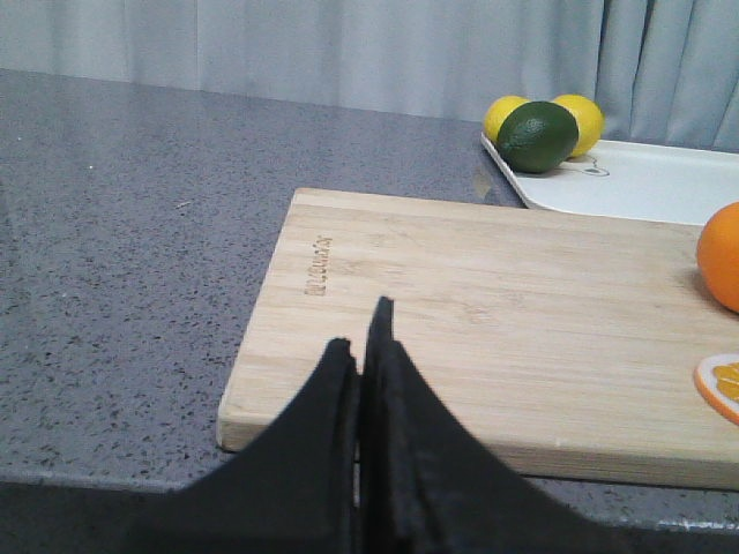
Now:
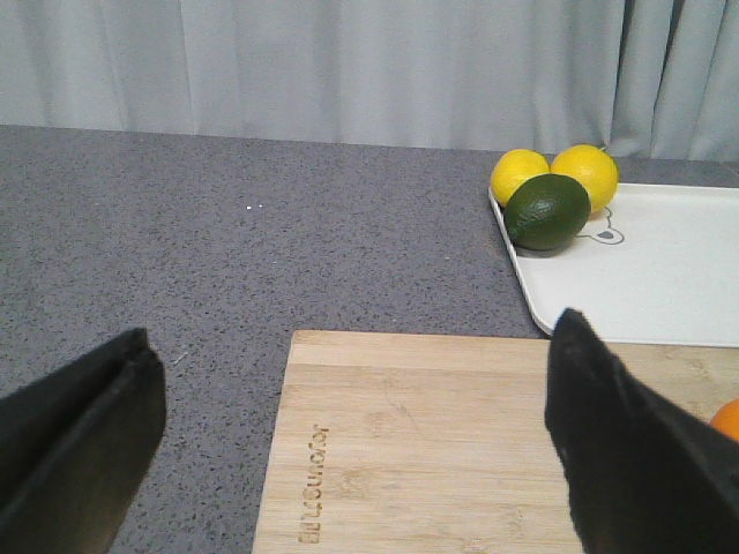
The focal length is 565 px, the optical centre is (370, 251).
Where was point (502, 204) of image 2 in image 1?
[494, 137]
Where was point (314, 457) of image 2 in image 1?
[319, 252]
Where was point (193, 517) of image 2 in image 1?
[195, 292]
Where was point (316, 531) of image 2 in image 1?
[322, 289]
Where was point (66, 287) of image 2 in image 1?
[69, 159]
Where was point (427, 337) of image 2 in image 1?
[426, 200]
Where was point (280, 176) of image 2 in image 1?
[280, 118]
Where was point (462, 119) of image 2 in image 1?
[455, 88]
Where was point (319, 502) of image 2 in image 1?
[324, 275]
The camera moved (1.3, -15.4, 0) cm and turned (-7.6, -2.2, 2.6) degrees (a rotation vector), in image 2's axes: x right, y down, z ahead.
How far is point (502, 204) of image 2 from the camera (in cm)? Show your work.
Same point in image 1: (494, 137)
Lens distortion: small
Corrected for the turn = (494, 137) rotated by (7.6, 2.2, -2.6) degrees = (515, 49)
Disparity in y = 49 - 204 = -155 px
Pixels from centre = 49 - 251 = -202 px
Depth = (focal length · move down - pixels from centre · move ahead) / disparity = (565 · (-15.4) - (-202) · 0) / (-155) = (-8701 - 0) / (-155) = -8701 / (-155) = 56.1 cm
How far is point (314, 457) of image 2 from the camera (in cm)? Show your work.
Same point in image 1: (319, 252)
Lens distortion: small
Corrected for the turn = (319, 252) rotated by (7.6, 2.2, -2.6) degrees = (339, 179)
Disparity in y = 179 - 457 = -278 px
Pixels from centre = 179 - 251 = -72 px
Depth = (focal length · move down - pixels from centre · move ahead) / disparity = (565 · (-15.4) - (-72) · 0) / (-278) = (-8701 - 0) / (-278) = -8701 / (-278) = 31.3 cm
